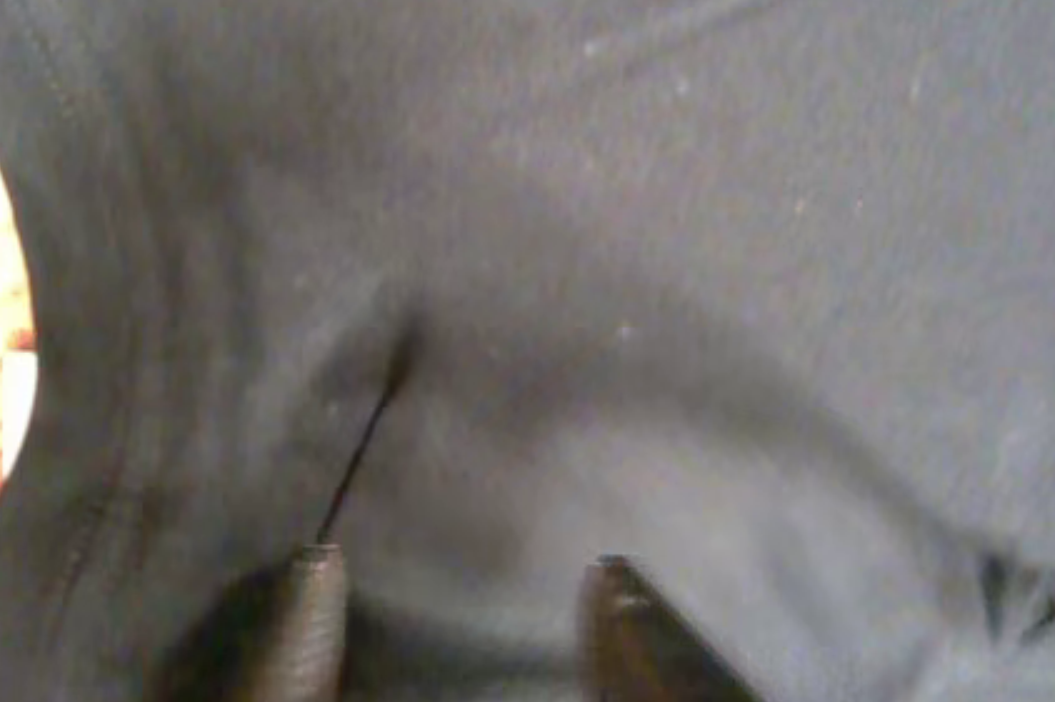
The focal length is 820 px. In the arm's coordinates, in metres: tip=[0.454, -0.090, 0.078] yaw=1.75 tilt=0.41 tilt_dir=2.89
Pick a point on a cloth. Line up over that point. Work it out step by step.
Cloth: pixel (738, 146)
Spot straight below the gripper: (391, 422)
Error right in the image: about 0.079 m
Error up in the image: about 0.062 m
Image right, in the arm's axes = (cos(yaw), sin(yaw)) = (cos(1.75), sin(1.75)) = (-0.178, 0.984)
Image up, in the arm's axes = (-sin(yaw), cos(yaw)) = (-0.984, -0.178)
Move = error right * image right + error up * image up = 0.079 * (-0.178, 0.984) + 0.062 * (-0.984, -0.178) = (-0.075, 0.067) m
New position = tip + move = (0.454, -0.090) + (-0.075, 0.067) = (0.379, -0.023) m
Distance to move = sqrt((-0.075)^2 + 0.067^2) = 0.101 m
Lined up before the move (within 0.02 m)? 0.101 >= 0.02, so no
